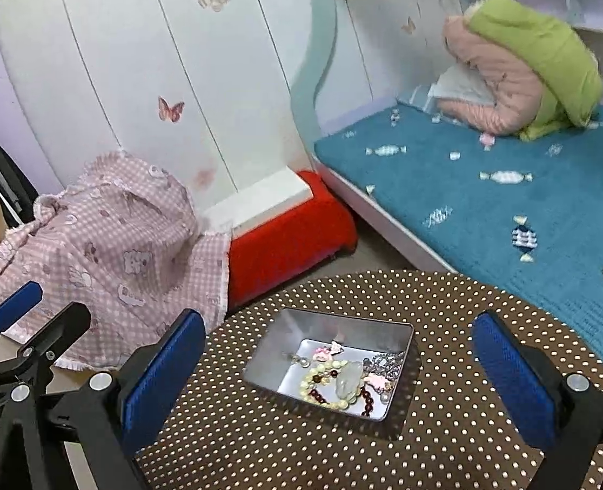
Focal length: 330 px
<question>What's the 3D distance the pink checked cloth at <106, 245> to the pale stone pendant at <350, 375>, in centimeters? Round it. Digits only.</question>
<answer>78</answer>
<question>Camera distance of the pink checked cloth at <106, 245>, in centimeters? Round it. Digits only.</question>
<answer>81</answer>
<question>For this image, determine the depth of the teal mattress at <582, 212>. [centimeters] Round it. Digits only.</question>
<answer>66</answer>
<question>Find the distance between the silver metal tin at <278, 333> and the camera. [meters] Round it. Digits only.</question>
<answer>0.35</answer>
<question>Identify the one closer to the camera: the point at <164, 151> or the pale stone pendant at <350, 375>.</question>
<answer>pale stone pendant at <350, 375></answer>
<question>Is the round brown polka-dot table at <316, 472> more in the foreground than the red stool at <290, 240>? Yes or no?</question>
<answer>Yes</answer>
